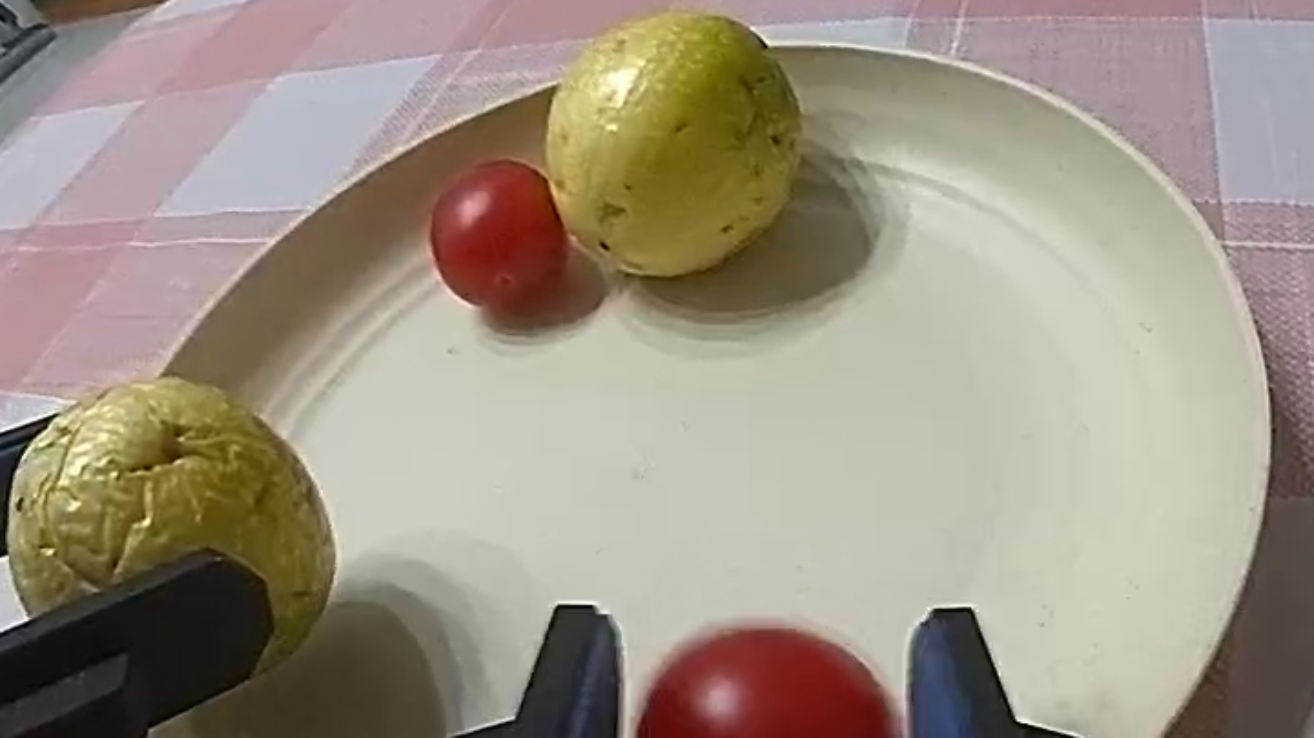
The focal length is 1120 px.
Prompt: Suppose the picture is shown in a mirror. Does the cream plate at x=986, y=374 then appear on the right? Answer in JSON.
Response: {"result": "no"}

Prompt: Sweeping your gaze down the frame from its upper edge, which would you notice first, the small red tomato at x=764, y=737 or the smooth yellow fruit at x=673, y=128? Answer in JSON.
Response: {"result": "the smooth yellow fruit"}

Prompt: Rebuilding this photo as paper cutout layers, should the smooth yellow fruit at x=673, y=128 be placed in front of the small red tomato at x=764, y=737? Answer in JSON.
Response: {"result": "no"}

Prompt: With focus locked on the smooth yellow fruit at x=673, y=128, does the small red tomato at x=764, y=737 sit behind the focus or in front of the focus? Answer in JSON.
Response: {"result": "in front of the focus"}

